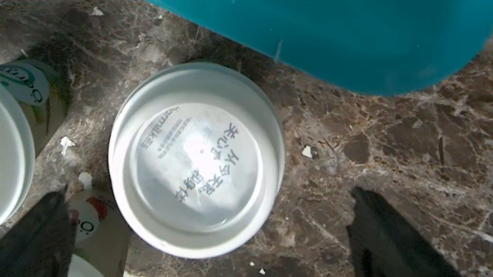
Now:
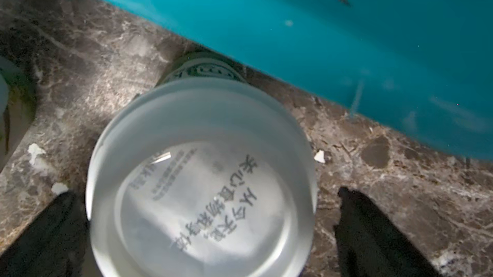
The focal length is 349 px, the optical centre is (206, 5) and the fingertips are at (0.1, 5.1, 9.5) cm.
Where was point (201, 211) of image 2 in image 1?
[195, 168]
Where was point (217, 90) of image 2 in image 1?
[207, 71]
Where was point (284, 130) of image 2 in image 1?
[256, 100]
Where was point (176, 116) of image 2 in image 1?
[175, 86]
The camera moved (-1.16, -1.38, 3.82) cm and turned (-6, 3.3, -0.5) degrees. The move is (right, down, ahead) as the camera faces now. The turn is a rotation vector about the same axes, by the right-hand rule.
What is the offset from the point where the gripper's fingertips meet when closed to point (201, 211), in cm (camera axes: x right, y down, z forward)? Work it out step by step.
Same point in image 1: (195, 168)
Lens distortion: small
Without the rotation = (195, 168) rotated by (6, -3.3, 0.5) degrees = (174, 126)
Disparity in y = 126 - 211 = -85 px
Pixels from centre = 126 - 5 = 121 px
Depth = (focal length * move down - pixels from centre * move ahead) / disparity = (349 * (-1.38) - 121 * 3.82) / (-85) = (-481.62 - 462.22) / (-85) = -943.84 / (-85) = 11.1 cm
Right of the camera: about -0.2 cm
Down from the camera: about 6.1 cm
From the fingertips = (right, down, depth) - fingertips = (-0.2, 6.1, 11.1) - (0.1, 5.1, 9.5) = (-0.3, 1.0, 1.6) cm
If I closed now, would that point be between the fingertips? maybe
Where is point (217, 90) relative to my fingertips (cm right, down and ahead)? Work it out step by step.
Same point in image 1: (207, 71)
Lens distortion: small
Without the rotation = (207, 71) rotated by (6, -3.3, 0.5) degrees = (187, 34)
Disparity in y = 34 - 90 = -56 px
Pixels from centre = 34 - 5 = 29 px
Depth = (focal length * move down - pixels from centre * move ahead) / disparity = (349 * (-1.38) - 29 * 3.82) / (-56) = (-481.62 - 110.78) / (-56) = -592.4 / (-56) = 10.6 cm
Right of the camera: about 0.4 cm
Down from the camera: about 2.4 cm
From the fingertips = (right, down, depth) - fingertips = (0.4, 2.4, 10.6) - (0.1, 5.1, 9.5) = (0.3, -2.7, 1.1) cm
If I closed now, would that point be between the fingertips? no
